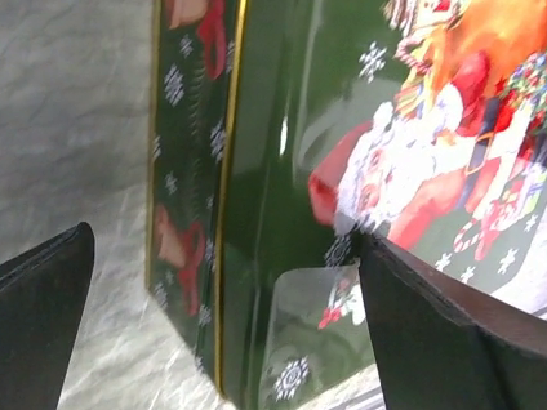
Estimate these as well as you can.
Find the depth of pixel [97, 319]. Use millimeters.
193
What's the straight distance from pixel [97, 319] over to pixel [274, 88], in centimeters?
12.8
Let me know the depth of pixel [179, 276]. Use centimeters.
16.7
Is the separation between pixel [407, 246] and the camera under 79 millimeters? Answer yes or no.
no
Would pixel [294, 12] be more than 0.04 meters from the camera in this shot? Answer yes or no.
yes
